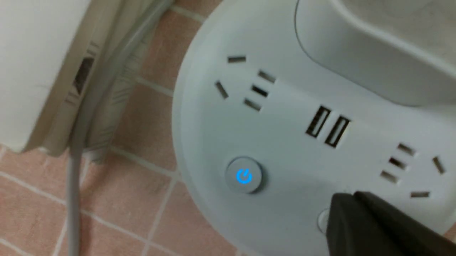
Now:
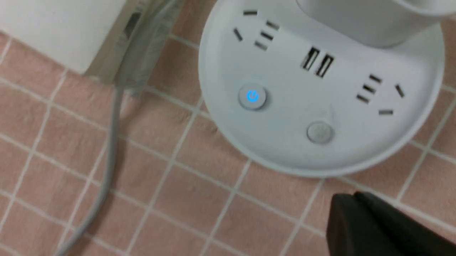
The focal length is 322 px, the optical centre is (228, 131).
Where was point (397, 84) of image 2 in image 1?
[434, 157]
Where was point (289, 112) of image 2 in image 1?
[293, 193]
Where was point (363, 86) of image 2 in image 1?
[390, 159]
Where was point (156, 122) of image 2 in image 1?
[126, 192]
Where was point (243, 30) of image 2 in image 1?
[228, 84]
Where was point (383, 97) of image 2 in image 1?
[416, 174]
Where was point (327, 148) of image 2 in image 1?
hidden
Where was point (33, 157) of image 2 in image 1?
out of view
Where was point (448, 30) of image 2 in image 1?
out of view
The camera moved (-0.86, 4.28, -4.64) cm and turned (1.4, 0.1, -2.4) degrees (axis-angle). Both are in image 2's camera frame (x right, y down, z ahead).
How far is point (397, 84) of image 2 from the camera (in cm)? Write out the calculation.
In image 1: (434, 157)
Lens distortion: small
With the camera's turn undone = (434, 157) rotated by (-1.4, -0.1, 2.4) degrees = (432, 174)
Disparity in y = 174 − 84 = 90 px
Pixels from centre = 174 − 131 = 43 px
Depth = (focal length × move down − pixels from centre × move ahead) ÷ disparity = (322 × 4.28 − 43 × (-4.64)) ÷ 90 = (1378.16 − (-199.52)) ÷ 90 = 1577.68 ÷ 90 = 17.5 cm
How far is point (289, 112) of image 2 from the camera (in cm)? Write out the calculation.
In image 1: (293, 193)
Lens distortion: small
With the camera's turn undone = (293, 193) rotated by (-1.4, -0.1, 2.4) degrees = (290, 204)
Disparity in y = 204 − 112 = 92 px
Pixels from centre = 204 − 131 = 73 px
Depth = (focal length × move down − pixels from centre × move ahead) ÷ disparity = (322 × 4.28 − 73 × (-4.64)) ÷ 92 = (1378.16 − (-338.72)) ÷ 92 = 1716.88 ÷ 92 = 18.7 cm
